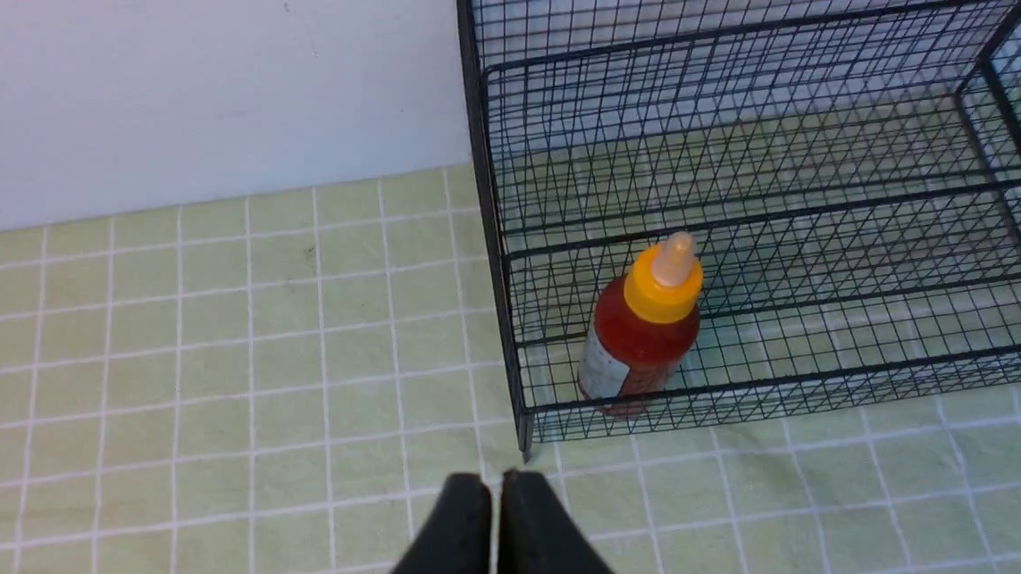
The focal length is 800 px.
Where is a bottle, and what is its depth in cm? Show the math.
Position in the image: (643, 324)
Edges: (596, 304), (698, 330)
Span in the image = sqrt((698 - 596)**2 + (330 - 304)**2) = 105 px
Physical span ~ 4.9 cm
Distance from the camera = focal length * physical span / span in the image = 800 * 4.9 / 105 = 37.3 cm
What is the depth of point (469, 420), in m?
0.511
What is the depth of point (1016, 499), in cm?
48.1
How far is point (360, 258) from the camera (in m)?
0.557
